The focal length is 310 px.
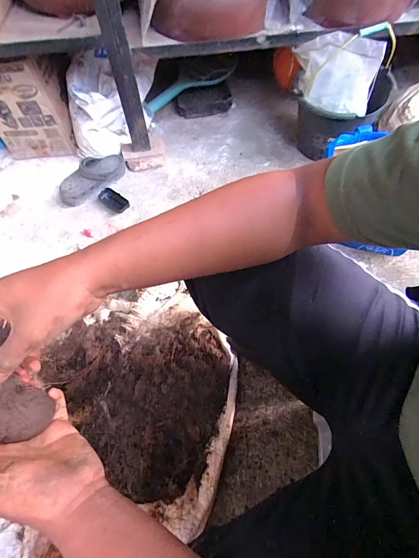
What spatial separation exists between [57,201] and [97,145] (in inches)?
8.70

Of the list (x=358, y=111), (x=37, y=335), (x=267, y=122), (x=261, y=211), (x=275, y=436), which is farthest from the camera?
(x=267, y=122)

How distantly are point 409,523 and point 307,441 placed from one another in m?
0.333

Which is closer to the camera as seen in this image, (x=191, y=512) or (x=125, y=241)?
(x=125, y=241)

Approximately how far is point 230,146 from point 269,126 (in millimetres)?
159

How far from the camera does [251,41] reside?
31.56 inches

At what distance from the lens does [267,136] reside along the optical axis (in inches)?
42.74

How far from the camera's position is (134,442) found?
0.642m

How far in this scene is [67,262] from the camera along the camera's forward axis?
10.84 inches

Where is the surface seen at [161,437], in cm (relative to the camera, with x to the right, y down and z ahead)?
(-10.3, 34.1, 64.3)

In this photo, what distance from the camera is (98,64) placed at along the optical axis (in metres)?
0.947

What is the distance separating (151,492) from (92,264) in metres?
0.538

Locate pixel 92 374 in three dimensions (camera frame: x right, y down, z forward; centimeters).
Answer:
(-27.3, 22.5, 70.4)

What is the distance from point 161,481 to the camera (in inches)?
23.84

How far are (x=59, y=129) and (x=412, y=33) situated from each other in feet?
3.396

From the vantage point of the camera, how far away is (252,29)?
0.869 meters

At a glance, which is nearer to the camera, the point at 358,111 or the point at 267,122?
the point at 358,111

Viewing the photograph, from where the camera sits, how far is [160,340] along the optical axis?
2.510 feet

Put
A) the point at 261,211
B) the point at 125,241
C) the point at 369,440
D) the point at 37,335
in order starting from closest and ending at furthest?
the point at 37,335, the point at 125,241, the point at 261,211, the point at 369,440

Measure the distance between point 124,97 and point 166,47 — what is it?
173 mm

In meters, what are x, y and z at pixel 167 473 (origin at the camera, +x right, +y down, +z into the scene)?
(-0.086, 0.402, 0.615)

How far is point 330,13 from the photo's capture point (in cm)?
83.0
